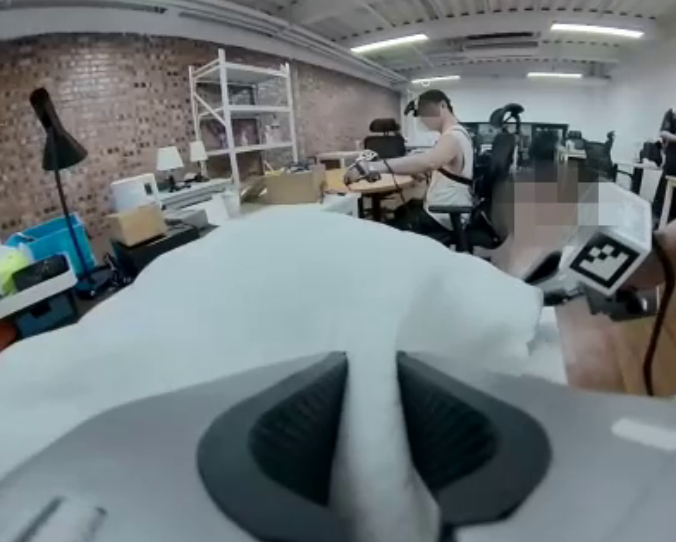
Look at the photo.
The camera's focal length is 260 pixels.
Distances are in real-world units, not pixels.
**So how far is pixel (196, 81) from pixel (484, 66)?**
Roughly 547 cm.

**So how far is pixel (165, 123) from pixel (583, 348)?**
Roughly 391 cm.

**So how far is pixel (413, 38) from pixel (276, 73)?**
Roughly 196 cm.

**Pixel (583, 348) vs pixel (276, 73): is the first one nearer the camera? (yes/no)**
yes

